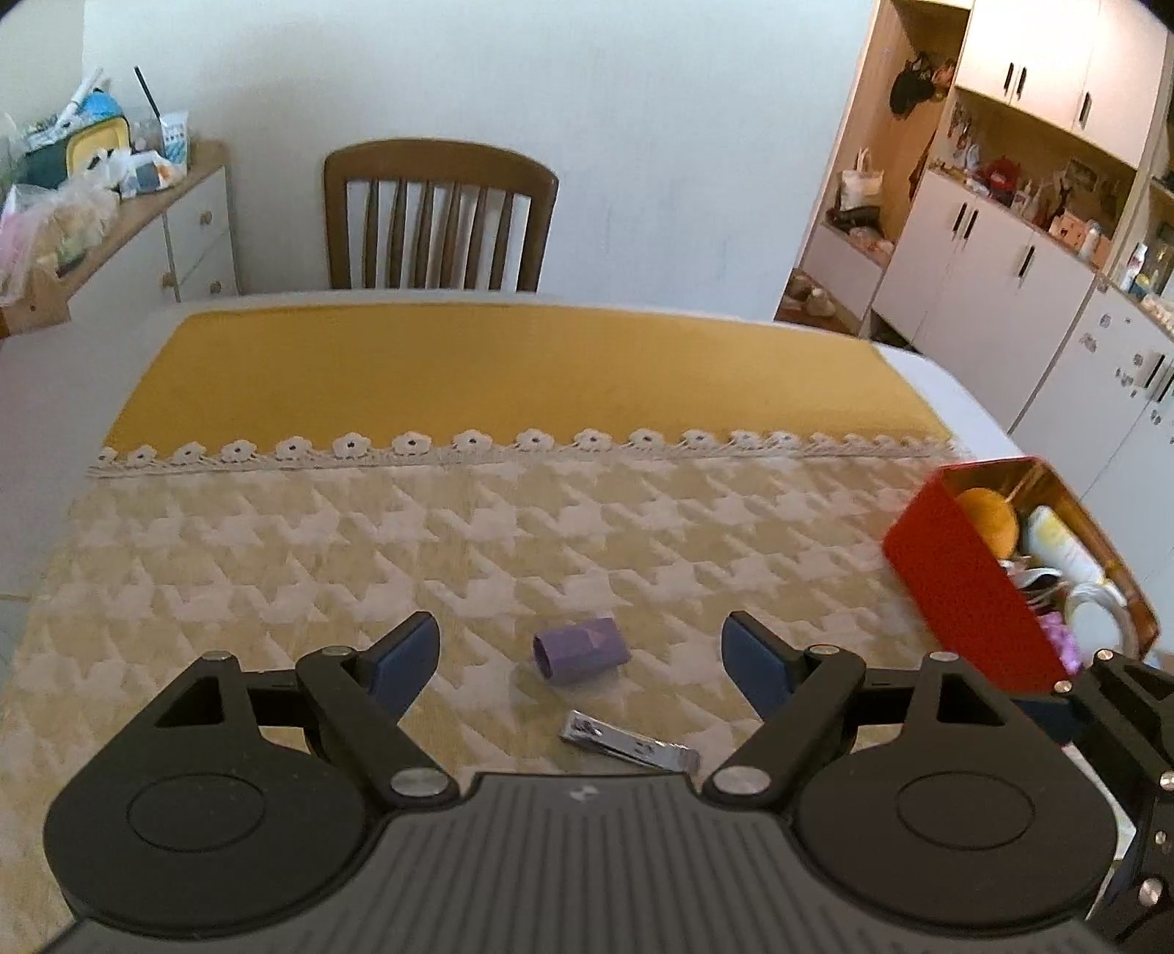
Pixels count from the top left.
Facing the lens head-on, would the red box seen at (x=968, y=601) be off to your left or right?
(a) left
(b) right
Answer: (a)
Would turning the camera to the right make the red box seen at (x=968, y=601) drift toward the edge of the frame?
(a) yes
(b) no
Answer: (b)
